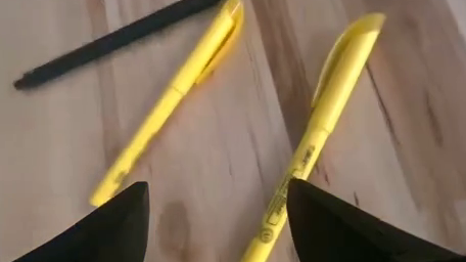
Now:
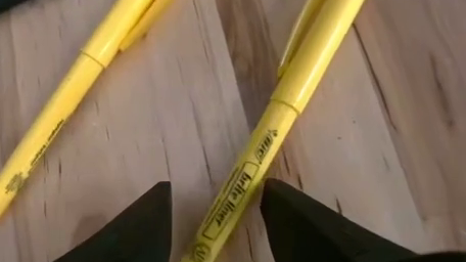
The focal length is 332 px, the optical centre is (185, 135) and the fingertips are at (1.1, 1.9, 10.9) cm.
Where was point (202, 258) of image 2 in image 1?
[268, 239]
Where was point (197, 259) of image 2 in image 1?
[264, 239]
